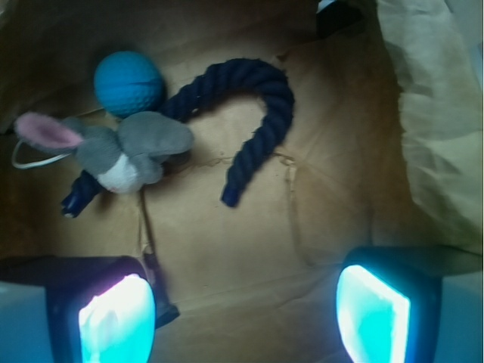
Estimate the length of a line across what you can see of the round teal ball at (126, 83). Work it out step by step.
Physical span ≈ 4.1 cm
Edge pixels: (94, 92), (160, 74)
Span in the image = sqrt((160 - 94)^2 + (92 - 74)^2) = 68 px
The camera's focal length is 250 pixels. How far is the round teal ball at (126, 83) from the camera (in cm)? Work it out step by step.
Depth = focal length * physical span / span in the image = 250 * 4.1 / 68 = 15.1 cm
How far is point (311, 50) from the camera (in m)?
0.162
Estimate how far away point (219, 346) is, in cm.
18.1
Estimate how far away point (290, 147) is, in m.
0.171
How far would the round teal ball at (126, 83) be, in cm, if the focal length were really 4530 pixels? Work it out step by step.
Depth = focal length * physical span / span in the image = 4530 * 4.1 / 68 = 273.1 cm
